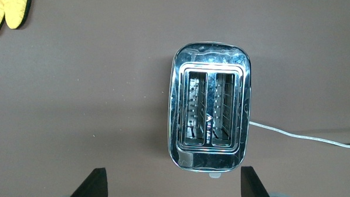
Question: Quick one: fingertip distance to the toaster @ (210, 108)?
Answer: The gap between the jaw tips and the toaster @ (210, 108) is about 10.8 inches.

